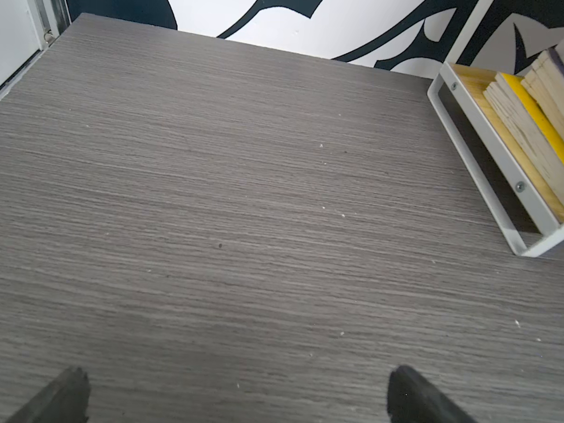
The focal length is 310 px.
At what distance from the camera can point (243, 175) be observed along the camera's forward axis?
9.60 inches

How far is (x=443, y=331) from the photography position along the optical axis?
0.670ft

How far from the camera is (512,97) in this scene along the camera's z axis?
0.30 m

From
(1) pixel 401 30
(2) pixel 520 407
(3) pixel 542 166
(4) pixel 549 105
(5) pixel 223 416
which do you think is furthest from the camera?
(1) pixel 401 30

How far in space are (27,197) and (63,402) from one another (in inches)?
6.46

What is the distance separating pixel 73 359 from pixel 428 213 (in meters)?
0.26

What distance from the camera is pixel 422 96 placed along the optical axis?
0.39 m

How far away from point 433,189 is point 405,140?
0.06m

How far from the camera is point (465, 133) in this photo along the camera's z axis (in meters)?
0.34

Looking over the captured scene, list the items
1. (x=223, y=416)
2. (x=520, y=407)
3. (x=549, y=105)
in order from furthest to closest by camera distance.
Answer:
(x=549, y=105) → (x=520, y=407) → (x=223, y=416)

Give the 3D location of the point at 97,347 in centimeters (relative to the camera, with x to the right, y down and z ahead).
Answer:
(-9.3, 6.4, 14.7)

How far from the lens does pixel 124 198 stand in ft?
0.67

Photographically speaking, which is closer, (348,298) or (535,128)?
(348,298)

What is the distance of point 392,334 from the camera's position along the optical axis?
0.637 feet

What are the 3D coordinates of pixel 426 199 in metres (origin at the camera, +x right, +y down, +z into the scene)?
(0.114, -0.009, 0.276)

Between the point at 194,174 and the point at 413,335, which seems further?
the point at 194,174

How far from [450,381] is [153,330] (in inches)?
6.38

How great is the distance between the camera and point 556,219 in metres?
0.23

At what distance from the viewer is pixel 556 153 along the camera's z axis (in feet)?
0.84

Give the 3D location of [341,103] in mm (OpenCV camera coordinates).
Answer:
(60, -106, 340)

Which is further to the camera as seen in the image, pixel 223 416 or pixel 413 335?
pixel 413 335

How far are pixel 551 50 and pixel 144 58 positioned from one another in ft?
1.21

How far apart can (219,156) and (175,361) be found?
150 millimetres
